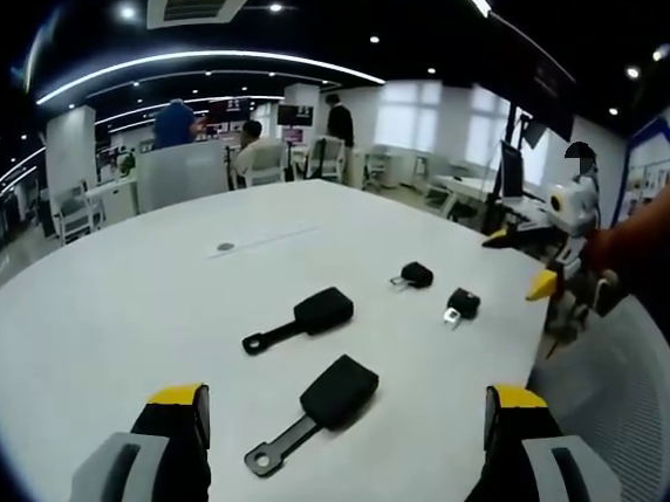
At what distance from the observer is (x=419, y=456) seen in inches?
6.42

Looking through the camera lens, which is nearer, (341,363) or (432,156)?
(341,363)

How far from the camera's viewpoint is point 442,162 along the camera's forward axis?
2.396 m

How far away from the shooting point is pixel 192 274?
430 mm

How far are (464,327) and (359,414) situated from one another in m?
0.218

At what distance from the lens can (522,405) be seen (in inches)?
2.40

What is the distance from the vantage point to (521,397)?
66 millimetres

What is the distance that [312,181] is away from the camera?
49.35 inches

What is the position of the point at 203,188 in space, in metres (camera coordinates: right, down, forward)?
(-0.627, -0.303, 1.039)

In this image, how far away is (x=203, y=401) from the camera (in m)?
0.081

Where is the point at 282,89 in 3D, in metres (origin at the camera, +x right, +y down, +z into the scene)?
(-1.397, -4.264, 5.426)

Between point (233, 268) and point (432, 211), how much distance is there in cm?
227.2

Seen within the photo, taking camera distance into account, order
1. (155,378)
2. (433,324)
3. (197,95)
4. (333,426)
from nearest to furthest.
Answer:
1. (333,426)
2. (155,378)
3. (433,324)
4. (197,95)

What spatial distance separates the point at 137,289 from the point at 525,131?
1958 mm

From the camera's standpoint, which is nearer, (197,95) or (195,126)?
(195,126)

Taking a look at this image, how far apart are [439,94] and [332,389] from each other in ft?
15.996

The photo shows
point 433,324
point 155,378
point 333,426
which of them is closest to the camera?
point 333,426

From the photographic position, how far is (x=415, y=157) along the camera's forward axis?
415.5 cm

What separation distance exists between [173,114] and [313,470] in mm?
2947

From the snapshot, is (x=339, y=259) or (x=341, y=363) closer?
(x=341, y=363)

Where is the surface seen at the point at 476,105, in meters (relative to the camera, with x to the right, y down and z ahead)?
(2.308, -2.492, 3.145)

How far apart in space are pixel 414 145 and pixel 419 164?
0.407 meters

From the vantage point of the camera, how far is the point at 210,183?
1.054m
